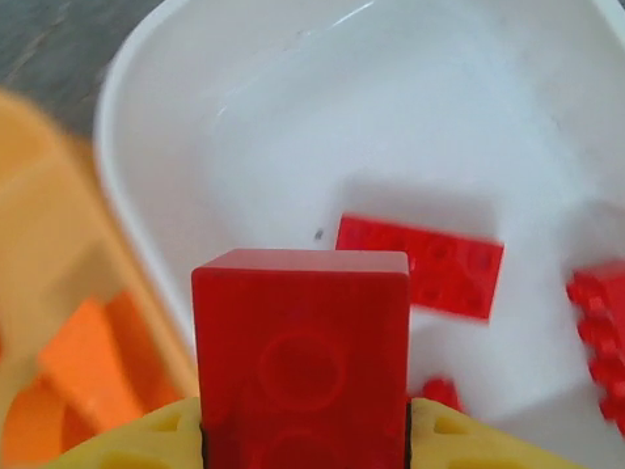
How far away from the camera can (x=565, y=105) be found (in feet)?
0.61

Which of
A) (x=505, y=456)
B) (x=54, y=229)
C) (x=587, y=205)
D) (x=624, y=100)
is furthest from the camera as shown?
(x=54, y=229)

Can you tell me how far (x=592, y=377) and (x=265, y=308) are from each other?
184 mm

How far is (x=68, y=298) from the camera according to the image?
0.25 meters

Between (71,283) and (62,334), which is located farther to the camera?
(71,283)

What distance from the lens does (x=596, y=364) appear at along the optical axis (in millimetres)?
195

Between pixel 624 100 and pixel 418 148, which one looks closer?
pixel 624 100

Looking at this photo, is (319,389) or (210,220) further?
(210,220)

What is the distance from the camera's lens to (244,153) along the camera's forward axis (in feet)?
0.74

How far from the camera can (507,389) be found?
0.21m

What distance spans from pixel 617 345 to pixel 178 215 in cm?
17.9

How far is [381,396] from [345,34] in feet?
0.59

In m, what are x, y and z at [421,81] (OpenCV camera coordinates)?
(0.045, -0.063, 0.213)

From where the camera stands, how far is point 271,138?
0.23m

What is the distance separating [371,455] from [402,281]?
0.97 inches

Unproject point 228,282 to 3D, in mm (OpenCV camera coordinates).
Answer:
(-11, 6, 68)

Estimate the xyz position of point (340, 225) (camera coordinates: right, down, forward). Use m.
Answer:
(0.011, -0.003, 0.205)

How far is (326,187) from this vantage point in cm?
22.2

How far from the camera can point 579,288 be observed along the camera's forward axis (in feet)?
0.63

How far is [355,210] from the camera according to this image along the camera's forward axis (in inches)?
8.69

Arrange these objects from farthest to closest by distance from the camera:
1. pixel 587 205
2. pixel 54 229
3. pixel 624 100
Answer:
pixel 54 229 → pixel 587 205 → pixel 624 100

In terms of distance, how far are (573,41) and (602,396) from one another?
5.41 inches

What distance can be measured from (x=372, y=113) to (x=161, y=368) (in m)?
0.14
